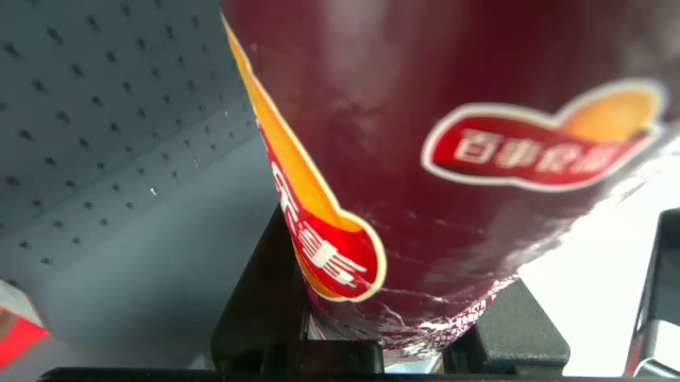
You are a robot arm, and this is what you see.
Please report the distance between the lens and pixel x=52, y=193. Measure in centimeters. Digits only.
26.4

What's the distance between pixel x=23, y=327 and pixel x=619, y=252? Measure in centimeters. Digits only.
64.6

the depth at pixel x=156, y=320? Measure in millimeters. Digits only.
260

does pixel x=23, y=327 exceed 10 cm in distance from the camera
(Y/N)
Y

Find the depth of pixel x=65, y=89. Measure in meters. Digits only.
0.240

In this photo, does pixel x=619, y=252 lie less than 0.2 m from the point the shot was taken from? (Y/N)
N

